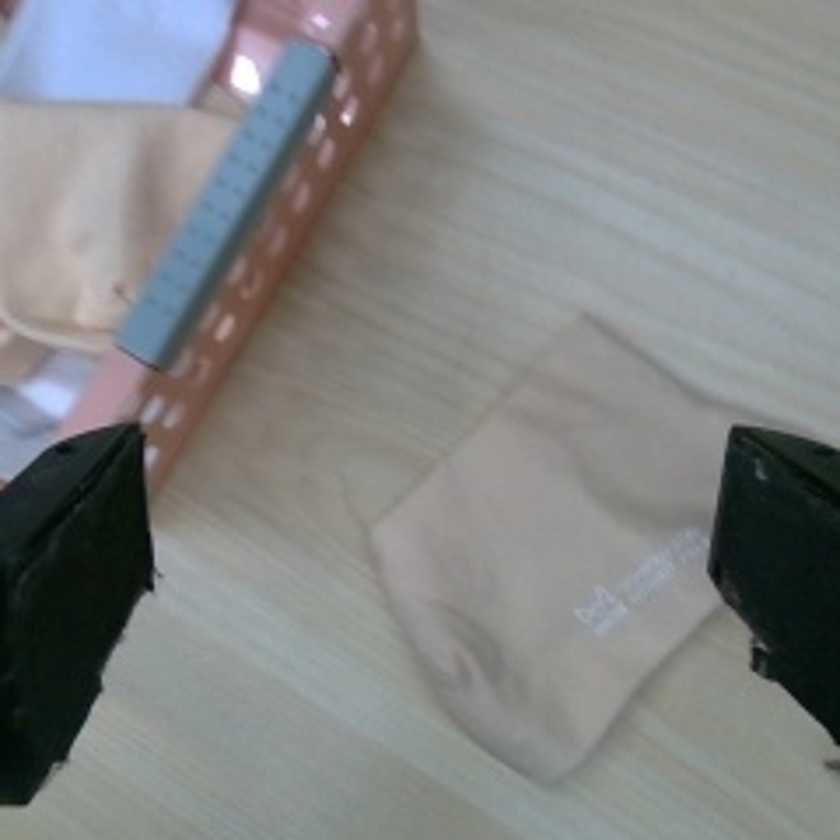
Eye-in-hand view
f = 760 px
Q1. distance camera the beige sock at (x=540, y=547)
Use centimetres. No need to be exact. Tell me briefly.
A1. Seen from the camera, the beige sock at (x=540, y=547) lies at a depth of 22 centimetres.

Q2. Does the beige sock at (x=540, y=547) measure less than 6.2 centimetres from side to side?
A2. No.

